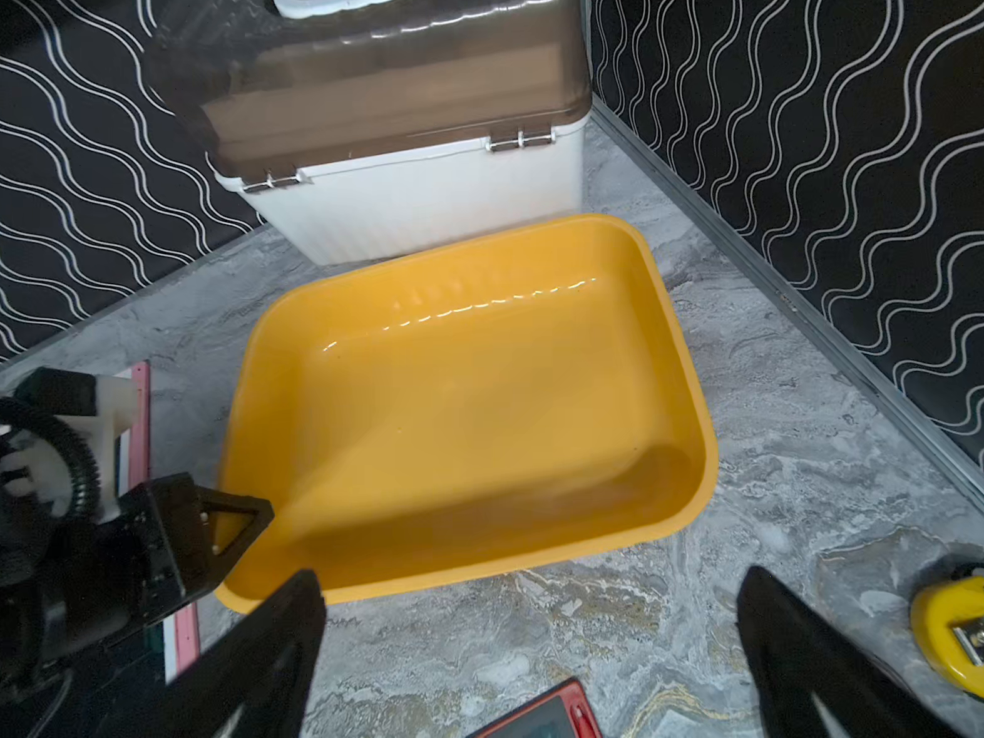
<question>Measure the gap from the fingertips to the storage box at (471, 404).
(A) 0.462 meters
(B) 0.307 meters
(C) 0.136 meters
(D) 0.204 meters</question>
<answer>(B) 0.307 meters</answer>
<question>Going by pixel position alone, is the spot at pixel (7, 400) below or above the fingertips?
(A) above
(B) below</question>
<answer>(A) above</answer>
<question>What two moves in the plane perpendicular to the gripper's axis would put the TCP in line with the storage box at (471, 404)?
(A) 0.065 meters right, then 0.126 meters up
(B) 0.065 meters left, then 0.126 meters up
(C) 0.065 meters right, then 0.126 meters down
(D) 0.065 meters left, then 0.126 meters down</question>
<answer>(D) 0.065 meters left, then 0.126 meters down</answer>
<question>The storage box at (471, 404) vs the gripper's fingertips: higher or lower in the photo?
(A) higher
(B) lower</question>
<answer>(A) higher</answer>
